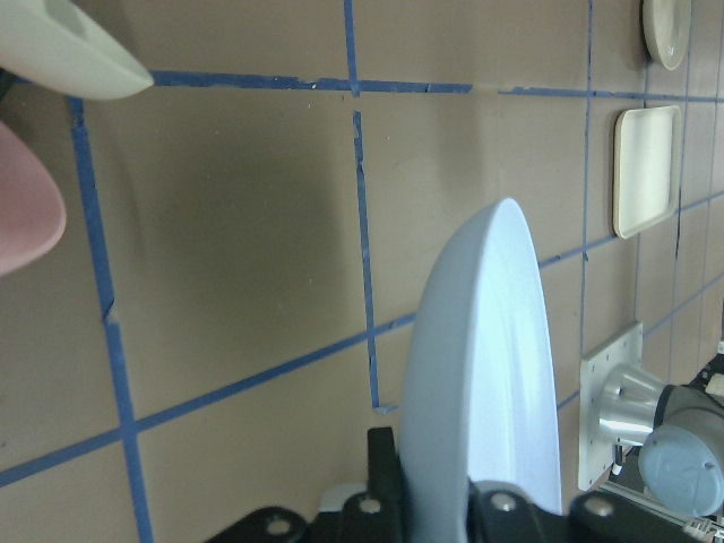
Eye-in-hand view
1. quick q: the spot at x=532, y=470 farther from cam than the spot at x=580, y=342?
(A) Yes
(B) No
B
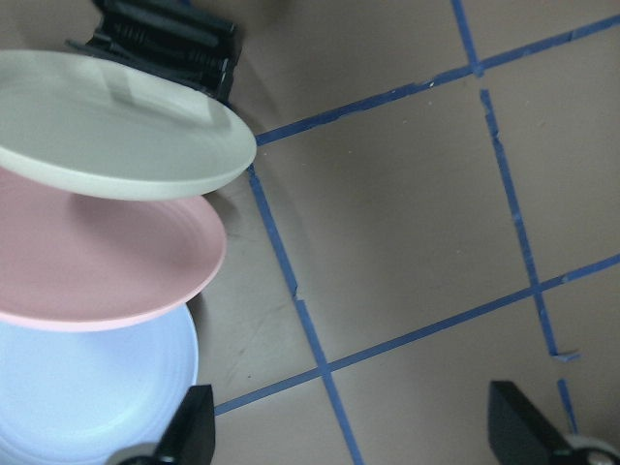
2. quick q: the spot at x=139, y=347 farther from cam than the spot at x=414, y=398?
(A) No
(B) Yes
A
